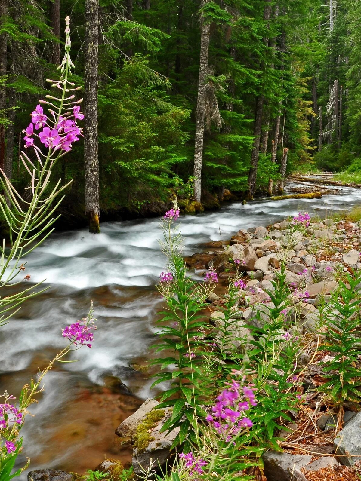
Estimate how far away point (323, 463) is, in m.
2.527
